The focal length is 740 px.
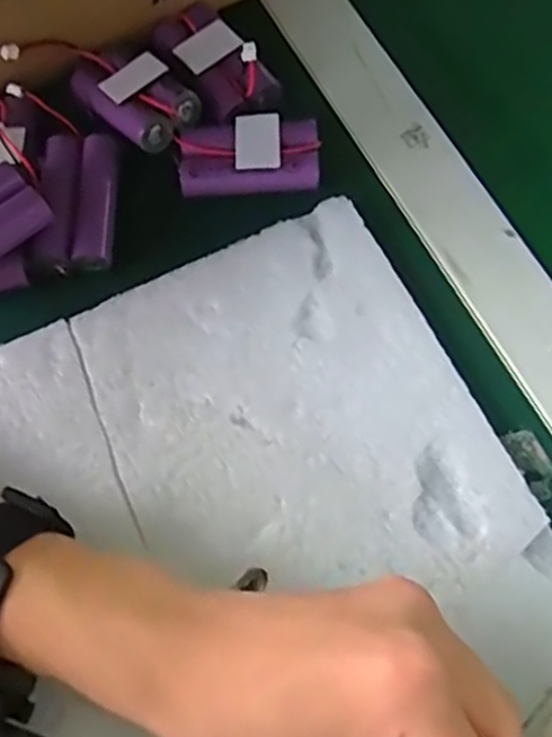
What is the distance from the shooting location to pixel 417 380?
1.028 feet

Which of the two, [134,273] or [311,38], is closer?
[134,273]

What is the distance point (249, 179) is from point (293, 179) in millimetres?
20

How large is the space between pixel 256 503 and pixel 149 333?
88mm

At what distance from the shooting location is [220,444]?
30.8 cm

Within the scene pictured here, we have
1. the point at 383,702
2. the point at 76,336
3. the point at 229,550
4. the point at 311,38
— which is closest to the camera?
the point at 383,702

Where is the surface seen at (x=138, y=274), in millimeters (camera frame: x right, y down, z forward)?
(-63, -43, 337)

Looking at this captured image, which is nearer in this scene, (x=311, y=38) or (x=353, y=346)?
(x=353, y=346)

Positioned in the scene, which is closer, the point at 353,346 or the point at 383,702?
the point at 383,702

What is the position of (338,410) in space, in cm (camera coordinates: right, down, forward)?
(2.6, 1.7, 31.2)

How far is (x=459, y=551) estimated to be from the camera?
0.291 metres

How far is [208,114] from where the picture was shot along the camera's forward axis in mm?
356

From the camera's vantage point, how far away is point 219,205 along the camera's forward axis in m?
0.346

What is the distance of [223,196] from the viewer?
1.138 feet

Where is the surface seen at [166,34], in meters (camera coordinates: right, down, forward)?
(-0.056, -0.169, 0.370)

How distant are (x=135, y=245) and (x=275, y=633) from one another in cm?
19.9

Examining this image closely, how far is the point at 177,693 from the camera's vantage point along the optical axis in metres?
0.216

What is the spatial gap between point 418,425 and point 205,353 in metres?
0.095

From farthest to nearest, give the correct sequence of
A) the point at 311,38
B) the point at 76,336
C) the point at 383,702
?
1. the point at 311,38
2. the point at 76,336
3. the point at 383,702

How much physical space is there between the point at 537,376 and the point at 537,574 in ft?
0.280

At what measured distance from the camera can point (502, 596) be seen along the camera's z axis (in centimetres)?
28.6

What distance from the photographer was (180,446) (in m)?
0.307

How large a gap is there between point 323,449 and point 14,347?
0.143 m
